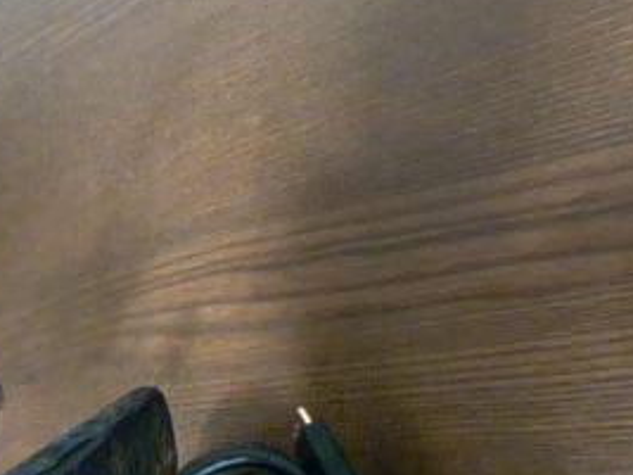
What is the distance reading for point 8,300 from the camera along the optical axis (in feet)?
1.394

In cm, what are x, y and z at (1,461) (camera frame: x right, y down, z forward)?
(-14.4, 10.3, 40.1)

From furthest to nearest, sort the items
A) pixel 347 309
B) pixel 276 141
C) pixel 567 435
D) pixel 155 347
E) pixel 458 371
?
pixel 155 347, pixel 276 141, pixel 347 309, pixel 458 371, pixel 567 435

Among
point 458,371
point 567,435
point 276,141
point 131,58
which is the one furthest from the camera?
point 131,58

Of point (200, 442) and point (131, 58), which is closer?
point (200, 442)

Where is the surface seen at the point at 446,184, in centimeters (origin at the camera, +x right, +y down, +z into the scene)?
(4.1, -1.6, 23.5)

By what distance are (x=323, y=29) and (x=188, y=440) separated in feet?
0.526

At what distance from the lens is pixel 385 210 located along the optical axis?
0.825ft

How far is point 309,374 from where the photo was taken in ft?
0.870

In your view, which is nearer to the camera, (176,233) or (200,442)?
(200,442)

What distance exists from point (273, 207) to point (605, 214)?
0.435 feet

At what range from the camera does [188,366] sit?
1.023ft

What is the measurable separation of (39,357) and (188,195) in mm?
122

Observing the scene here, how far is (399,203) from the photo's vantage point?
0.812ft

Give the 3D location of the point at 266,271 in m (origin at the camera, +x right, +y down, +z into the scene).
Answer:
(-0.017, 0.012, 0.288)

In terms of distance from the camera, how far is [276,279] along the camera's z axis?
284 millimetres

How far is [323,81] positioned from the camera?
28.3 centimetres

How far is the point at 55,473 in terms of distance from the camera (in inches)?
3.15

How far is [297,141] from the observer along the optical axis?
28.7cm

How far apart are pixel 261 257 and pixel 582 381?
0.134 meters

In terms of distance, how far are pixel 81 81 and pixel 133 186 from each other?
8.6 centimetres

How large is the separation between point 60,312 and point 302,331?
0.162 meters

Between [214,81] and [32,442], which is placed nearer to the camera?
[214,81]
